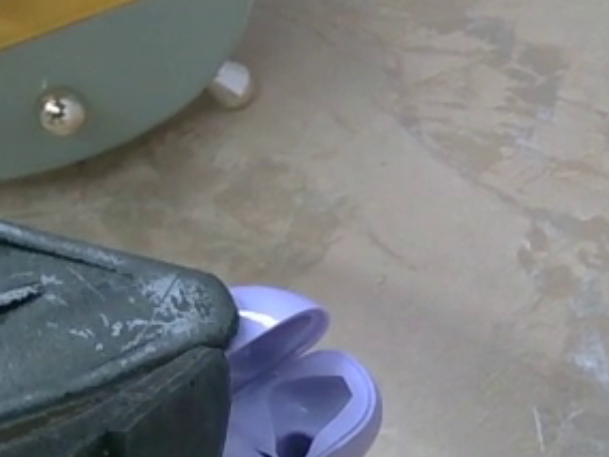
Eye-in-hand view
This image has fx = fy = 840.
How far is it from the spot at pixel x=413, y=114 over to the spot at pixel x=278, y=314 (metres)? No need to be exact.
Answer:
0.31 m
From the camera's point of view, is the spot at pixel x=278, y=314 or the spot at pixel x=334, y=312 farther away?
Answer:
the spot at pixel x=334, y=312
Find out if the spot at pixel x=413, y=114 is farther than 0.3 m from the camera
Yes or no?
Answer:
yes
